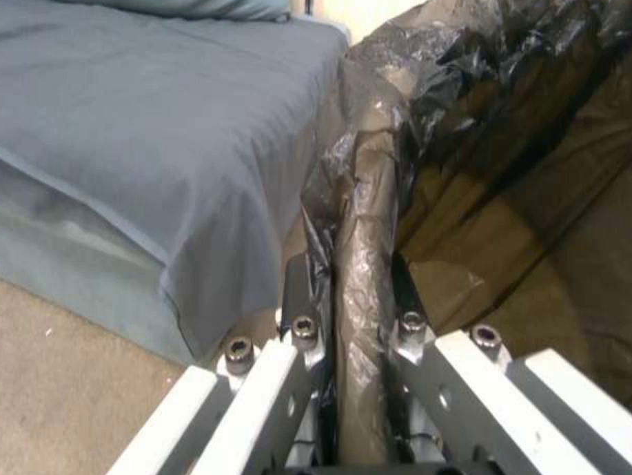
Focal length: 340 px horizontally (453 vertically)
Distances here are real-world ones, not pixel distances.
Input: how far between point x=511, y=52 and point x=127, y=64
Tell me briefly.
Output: Just about 56.7 cm.
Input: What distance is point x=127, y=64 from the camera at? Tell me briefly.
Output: 53.6 cm.
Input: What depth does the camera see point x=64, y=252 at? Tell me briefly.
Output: 50.3 cm or so.
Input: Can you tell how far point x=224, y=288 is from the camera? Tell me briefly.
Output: Looks like 41.8 cm.
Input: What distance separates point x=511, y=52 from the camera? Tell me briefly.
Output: 14.7 cm or so.
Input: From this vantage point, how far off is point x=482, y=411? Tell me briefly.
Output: About 7.2 cm.
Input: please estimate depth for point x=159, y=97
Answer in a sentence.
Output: The camera is 46.0 cm from point x=159, y=97.
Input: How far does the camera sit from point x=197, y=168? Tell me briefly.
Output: Maybe 36.6 cm.
